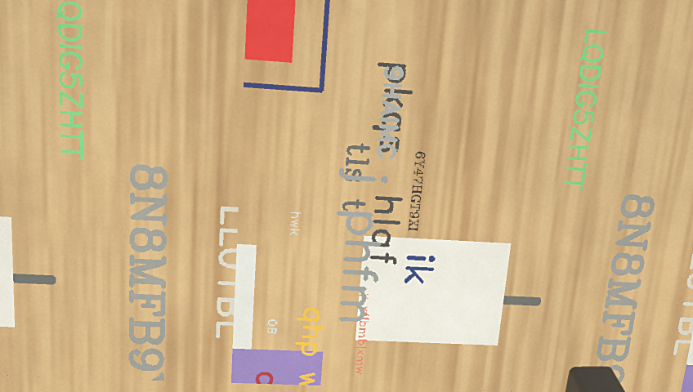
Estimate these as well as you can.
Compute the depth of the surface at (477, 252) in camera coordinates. Approximately 20.0 cm.
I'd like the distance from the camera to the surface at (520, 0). The camera is 18.5 cm from the surface at (520, 0).
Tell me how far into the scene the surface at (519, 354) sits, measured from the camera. That's 20.9 cm.
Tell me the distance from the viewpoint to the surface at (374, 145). Depth: 19.1 cm.
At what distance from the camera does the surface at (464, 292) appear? It's 20.3 cm away.
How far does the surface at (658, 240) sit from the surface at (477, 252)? About 5.9 cm apart.
